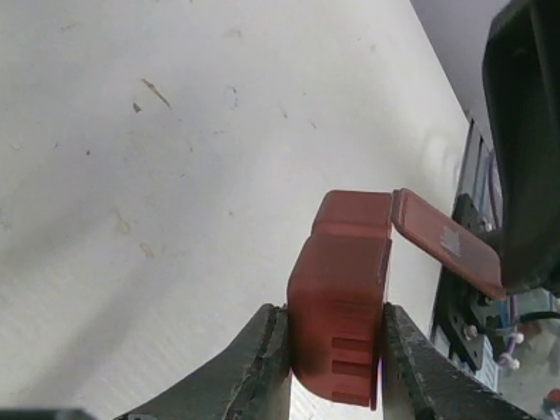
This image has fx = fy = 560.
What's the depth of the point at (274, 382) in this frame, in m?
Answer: Maybe 0.100 meters.
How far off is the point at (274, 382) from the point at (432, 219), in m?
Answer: roughly 0.075 meters
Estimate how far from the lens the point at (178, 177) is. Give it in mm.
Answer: That's 239 millimeters.
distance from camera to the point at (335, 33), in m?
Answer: That's 0.432 meters.
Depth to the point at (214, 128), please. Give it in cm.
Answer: Somewhere near 27.0 centimeters.
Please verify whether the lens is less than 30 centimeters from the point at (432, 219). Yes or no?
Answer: Yes.
